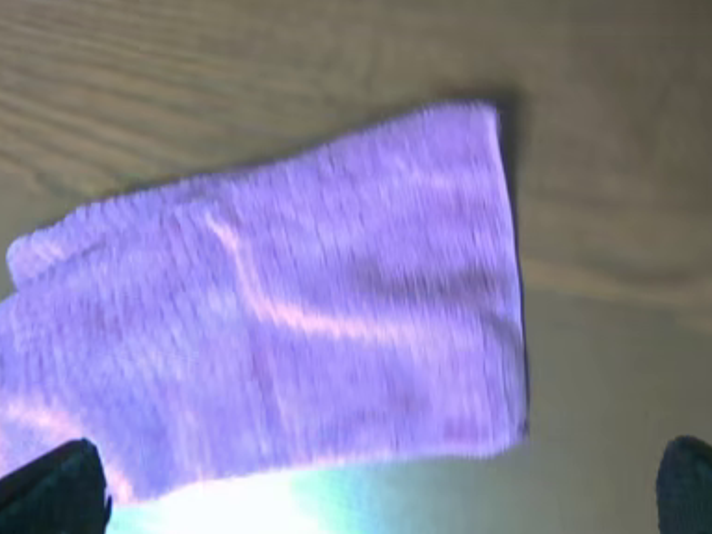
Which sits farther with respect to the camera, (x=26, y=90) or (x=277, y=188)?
(x=26, y=90)

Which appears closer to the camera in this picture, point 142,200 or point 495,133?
point 495,133

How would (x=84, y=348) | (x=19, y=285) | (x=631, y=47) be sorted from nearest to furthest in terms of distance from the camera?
(x=631, y=47) < (x=84, y=348) < (x=19, y=285)

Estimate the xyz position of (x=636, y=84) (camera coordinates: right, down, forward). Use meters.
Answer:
(0.133, -0.086, 0.281)

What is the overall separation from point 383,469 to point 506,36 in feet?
0.744

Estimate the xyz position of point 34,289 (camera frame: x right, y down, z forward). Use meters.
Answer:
(-0.170, 0.012, 0.323)

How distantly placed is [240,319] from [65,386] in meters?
0.096

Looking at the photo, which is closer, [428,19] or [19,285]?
[428,19]

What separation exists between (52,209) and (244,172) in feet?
0.392

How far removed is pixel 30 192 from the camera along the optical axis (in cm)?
35.1

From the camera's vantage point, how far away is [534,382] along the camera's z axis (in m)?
0.295

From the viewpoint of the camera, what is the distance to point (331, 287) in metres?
0.302

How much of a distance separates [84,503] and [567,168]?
258mm

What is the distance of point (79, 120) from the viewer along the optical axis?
0.343m

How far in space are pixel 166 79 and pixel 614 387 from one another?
283 mm

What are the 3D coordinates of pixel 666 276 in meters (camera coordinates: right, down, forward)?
(0.147, 0.004, 0.281)

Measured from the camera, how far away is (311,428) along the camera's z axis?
314 millimetres

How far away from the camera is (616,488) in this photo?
0.944 ft

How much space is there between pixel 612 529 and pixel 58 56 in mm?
388

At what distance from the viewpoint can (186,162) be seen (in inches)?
13.00

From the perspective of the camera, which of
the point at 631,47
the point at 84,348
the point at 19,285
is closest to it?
the point at 631,47

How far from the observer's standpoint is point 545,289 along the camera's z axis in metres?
0.293

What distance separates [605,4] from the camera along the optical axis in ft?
0.931
